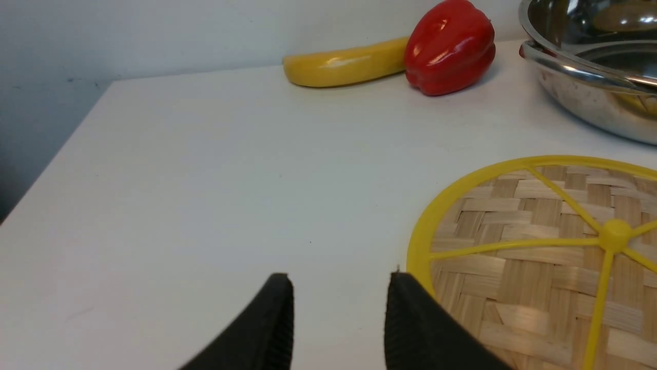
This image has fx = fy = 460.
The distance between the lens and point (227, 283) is 307 millimetres.
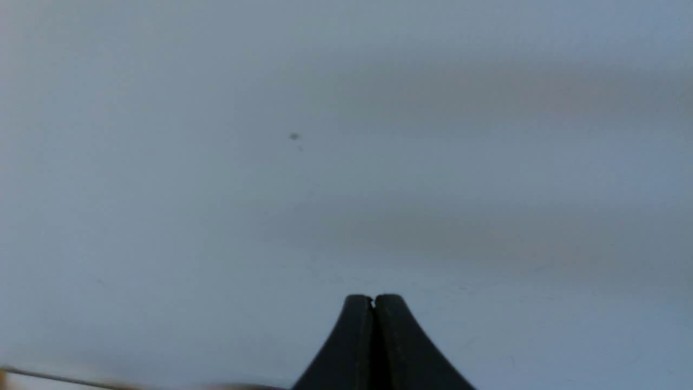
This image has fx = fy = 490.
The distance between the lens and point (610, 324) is 339 millimetres.
